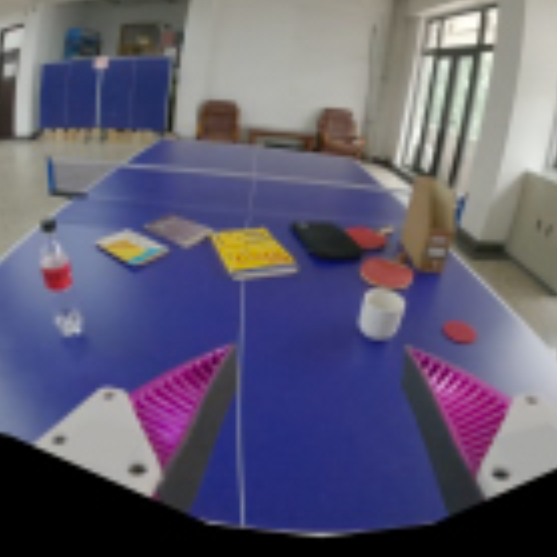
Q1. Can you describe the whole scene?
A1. A blue table tennis table with a net stands in a bright room, with books, a bottle, a white cup and other small items on it. Two gripper fingers with pink ribs reach in from the bottom of the view. Behind the table are brown armchairs, a folded blue table and a pale wall, with tall windows on the right.

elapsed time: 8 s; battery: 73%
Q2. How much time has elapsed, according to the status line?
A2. 8 seconds

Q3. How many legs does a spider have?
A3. A spider has eight legs.

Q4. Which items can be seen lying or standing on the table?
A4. There are a bottle with a red label, books or booklets, a black flat item, red paddle-like items, a white cup, a cardboard holder, a red disc and a small clear object.

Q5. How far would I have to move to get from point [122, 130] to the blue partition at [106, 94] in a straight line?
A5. ~2.6ft

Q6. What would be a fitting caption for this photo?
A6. A gripper with pink ribbed fingers reaches over a blue table tennis table scattered with everyday items.

